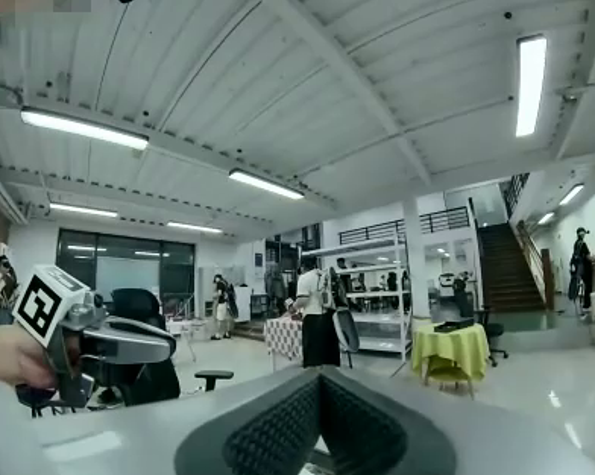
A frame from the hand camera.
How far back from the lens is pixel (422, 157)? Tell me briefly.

From where the picture was taken, pixel (422, 157) is about 2.95 meters away.

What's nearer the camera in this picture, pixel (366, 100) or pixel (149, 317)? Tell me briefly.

Of the two, pixel (366, 100) and pixel (149, 317), the one nearest the camera is pixel (149, 317).

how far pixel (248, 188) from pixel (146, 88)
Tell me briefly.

The 3D distance between pixel (248, 188) and pixel (146, 88) comes to 2.36 meters.

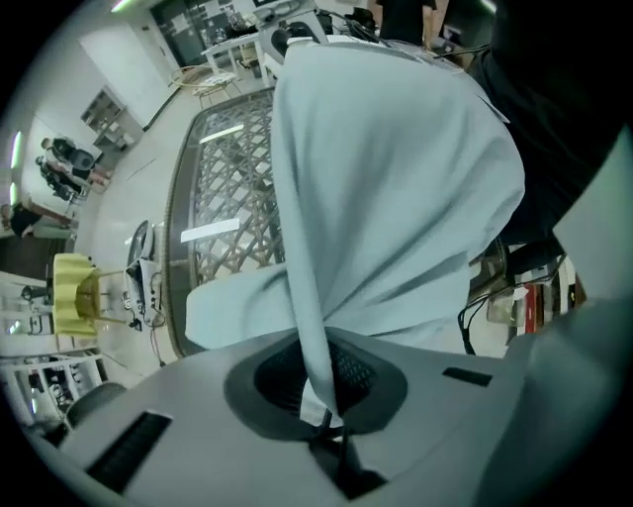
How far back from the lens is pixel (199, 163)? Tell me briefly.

From where the picture was taken, pixel (199, 163) is about 0.25 meters away.

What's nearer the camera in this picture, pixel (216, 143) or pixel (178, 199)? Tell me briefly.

Of the two, pixel (216, 143) and pixel (178, 199), the one nearest the camera is pixel (178, 199).

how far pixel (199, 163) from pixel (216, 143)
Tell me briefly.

The 3D distance between pixel (199, 163) and pixel (216, 143) comes to 0.07 meters.

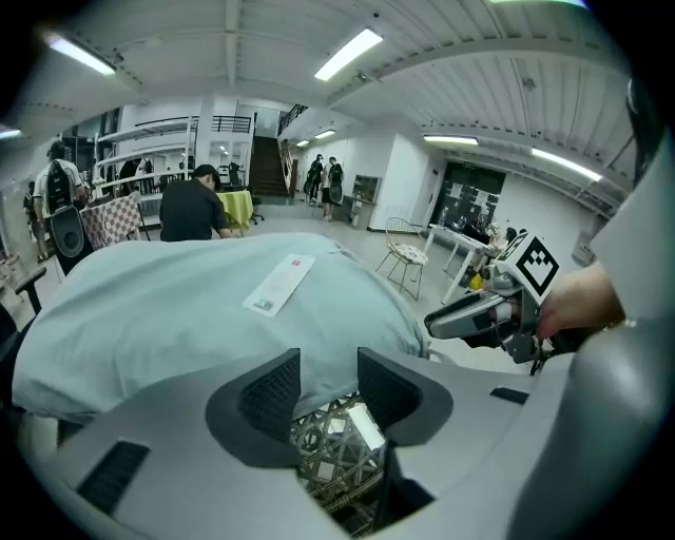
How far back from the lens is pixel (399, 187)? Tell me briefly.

From where the picture was taken, pixel (399, 187) is about 3.53 meters away.

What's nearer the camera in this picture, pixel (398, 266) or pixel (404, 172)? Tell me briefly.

Of the two, pixel (398, 266) and pixel (404, 172), the one nearest the camera is pixel (398, 266).

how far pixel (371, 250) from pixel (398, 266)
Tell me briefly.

The 3D distance between pixel (371, 250) and pixel (398, 266) comes to 0.57 meters.

